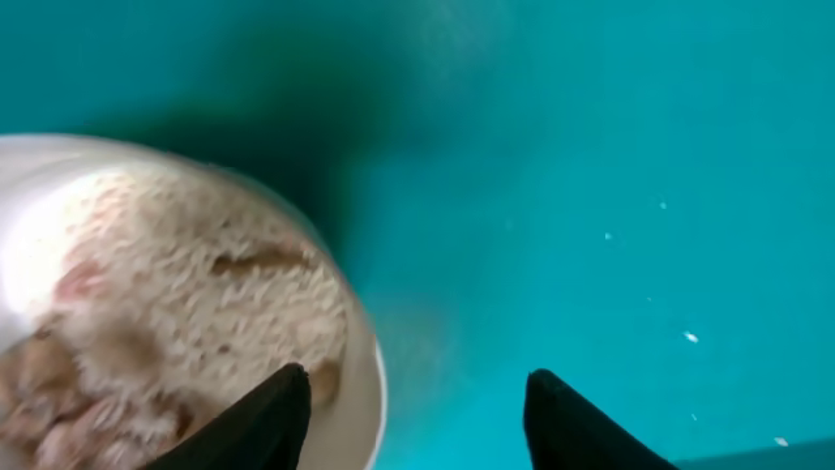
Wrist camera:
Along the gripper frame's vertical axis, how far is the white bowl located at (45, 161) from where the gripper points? 4.2 centimetres up
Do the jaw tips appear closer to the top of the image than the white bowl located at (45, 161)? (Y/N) N
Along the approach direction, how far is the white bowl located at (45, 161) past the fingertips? 3.6 centimetres
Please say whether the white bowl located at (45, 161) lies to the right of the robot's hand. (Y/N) N
